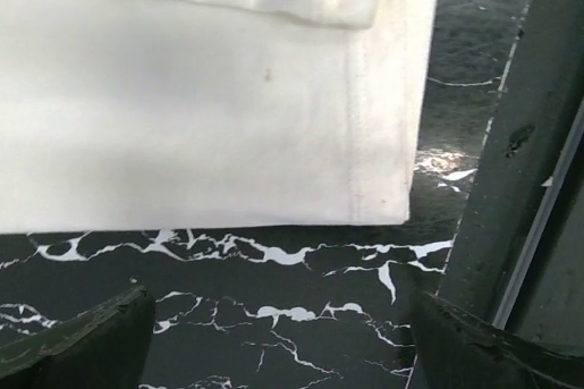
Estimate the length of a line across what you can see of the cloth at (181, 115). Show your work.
Physical span ≈ 9.0 cm
Edge pixels: (180, 1), (182, 227)
Span in the image = √((182 - 180)² + (227 - 1)²) = 226 px
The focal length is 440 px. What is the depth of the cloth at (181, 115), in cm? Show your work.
Distance from the camera = focal length × physical span / span in the image = 440 × 9.0 / 226 = 17.5 cm
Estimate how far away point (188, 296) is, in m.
0.221
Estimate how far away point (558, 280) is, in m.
0.203
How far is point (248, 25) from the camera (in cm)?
15.8
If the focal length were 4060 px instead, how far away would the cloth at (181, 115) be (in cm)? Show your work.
Distance from the camera = focal length × physical span / span in the image = 4060 × 9.0 / 226 = 161.7 cm
